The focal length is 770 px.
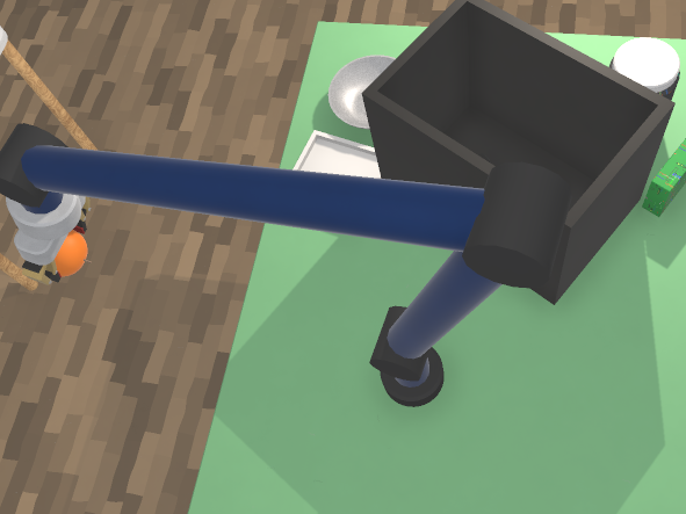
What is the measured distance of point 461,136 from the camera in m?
1.124

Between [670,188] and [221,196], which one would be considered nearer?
[221,196]

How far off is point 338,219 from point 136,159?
233 millimetres

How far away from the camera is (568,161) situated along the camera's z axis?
1069 millimetres

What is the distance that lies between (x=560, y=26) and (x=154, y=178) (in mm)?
1570

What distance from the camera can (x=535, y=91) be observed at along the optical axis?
39.16 inches

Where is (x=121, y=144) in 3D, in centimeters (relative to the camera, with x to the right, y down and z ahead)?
(-57.8, -29.4, 202.9)

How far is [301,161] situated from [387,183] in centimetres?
58.8

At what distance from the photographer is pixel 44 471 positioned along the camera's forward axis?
1.677 m

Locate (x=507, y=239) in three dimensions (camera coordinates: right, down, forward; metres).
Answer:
(0.106, -0.011, 0.487)

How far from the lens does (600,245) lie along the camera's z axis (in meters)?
1.002

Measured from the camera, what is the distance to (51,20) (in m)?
2.269

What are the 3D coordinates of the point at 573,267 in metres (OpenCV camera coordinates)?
(0.289, 0.013, 0.943)

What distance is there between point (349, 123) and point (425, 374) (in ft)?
1.328

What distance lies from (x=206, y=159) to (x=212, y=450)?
1110mm

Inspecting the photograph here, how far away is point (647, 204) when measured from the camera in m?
1.017

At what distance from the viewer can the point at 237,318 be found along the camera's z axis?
1.757m

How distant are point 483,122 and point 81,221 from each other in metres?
0.581

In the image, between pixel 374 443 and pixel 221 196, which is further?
pixel 374 443

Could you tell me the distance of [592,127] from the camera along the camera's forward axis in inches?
37.96
